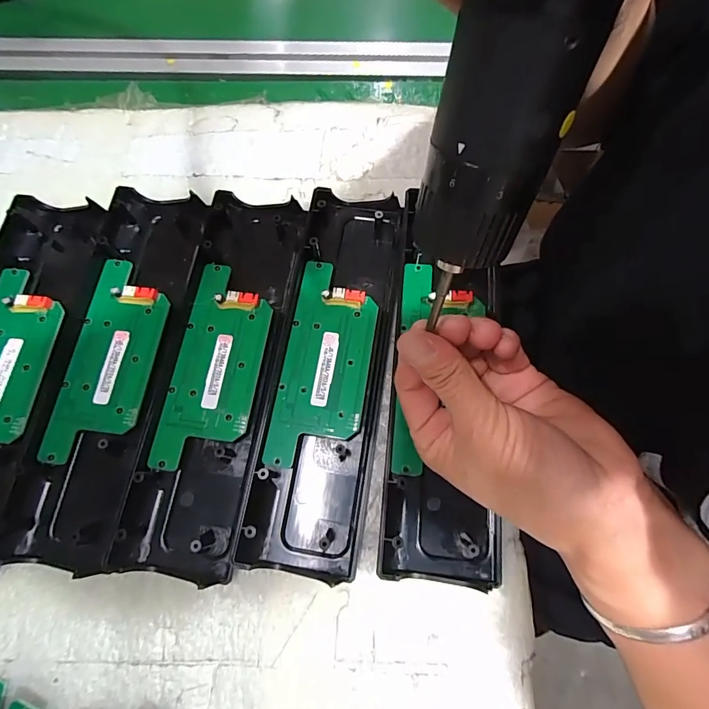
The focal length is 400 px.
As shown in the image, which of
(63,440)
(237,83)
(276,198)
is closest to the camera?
(63,440)

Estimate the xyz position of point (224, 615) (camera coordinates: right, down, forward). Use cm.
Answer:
(-7.3, 14.7, 22.7)

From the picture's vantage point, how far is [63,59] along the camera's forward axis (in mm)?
366

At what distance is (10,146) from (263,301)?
0.26m

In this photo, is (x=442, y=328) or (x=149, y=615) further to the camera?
(x=149, y=615)

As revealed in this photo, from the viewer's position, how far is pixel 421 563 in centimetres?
22.9

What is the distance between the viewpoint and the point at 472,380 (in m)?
0.17

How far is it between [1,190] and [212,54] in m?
0.21

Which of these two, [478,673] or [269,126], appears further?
[269,126]

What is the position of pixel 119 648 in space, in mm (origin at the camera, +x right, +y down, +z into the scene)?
(-131, 163, 224)

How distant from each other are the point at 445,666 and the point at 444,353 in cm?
17.5

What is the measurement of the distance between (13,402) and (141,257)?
0.12m

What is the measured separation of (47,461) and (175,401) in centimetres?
8.2

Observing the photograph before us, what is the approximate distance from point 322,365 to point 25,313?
20.6 cm

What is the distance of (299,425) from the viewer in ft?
0.81

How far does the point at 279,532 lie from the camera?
0.770 ft

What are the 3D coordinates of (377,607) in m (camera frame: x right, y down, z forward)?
(0.013, 0.143, 0.227)

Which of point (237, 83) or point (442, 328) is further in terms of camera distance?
point (237, 83)

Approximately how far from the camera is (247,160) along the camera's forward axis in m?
0.32

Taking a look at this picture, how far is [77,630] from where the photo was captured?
0.23m

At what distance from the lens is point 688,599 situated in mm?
157

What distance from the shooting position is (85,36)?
0.38m

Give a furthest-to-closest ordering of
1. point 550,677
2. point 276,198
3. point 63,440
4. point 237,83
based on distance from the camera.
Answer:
point 550,677 > point 237,83 > point 276,198 > point 63,440
